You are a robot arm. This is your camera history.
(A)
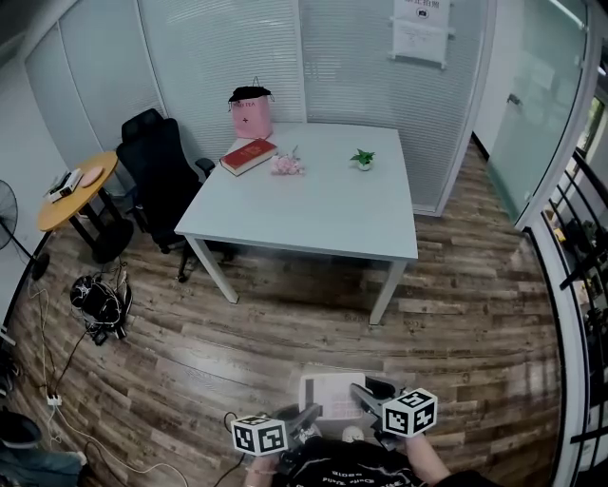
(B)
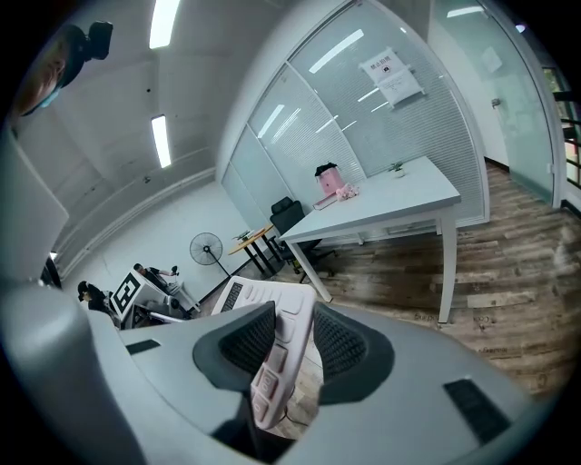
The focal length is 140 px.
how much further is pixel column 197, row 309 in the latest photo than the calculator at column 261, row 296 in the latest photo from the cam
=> Around 2.35 m.
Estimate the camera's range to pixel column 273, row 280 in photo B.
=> Around 2.23 m.
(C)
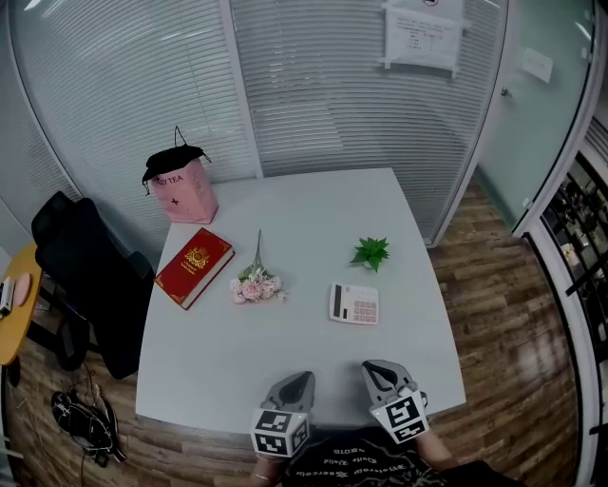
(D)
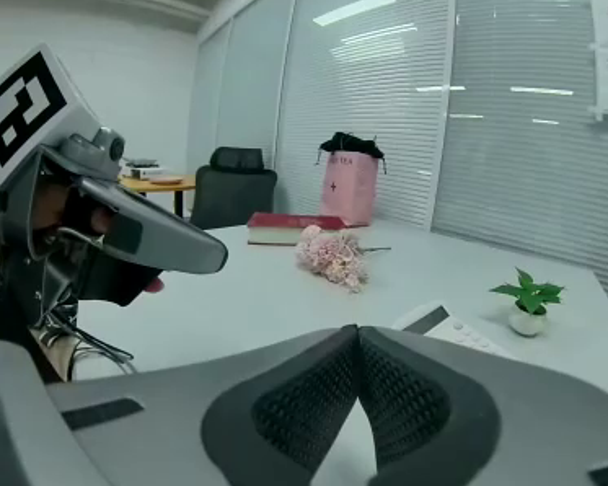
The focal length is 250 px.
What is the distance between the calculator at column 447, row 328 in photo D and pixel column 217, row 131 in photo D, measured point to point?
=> Around 2.58 m.
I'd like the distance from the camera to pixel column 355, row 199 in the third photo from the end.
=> Around 0.84 m.
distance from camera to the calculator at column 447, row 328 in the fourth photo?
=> Around 0.30 m.
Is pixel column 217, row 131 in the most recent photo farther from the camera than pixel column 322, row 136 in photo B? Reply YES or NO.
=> YES.
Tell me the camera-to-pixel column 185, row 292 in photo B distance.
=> Around 2.66 m.
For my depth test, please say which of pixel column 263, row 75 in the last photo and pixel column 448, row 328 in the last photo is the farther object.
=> Pixel column 263, row 75 in the last photo.
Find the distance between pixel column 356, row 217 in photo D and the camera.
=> Around 0.90 m.
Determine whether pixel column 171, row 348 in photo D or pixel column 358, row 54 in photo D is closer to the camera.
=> Pixel column 171, row 348 in photo D.
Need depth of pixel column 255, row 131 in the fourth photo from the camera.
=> Around 1.78 m.
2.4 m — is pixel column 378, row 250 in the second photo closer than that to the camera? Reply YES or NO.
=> YES.
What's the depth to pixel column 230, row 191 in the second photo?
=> Around 3.45 m.
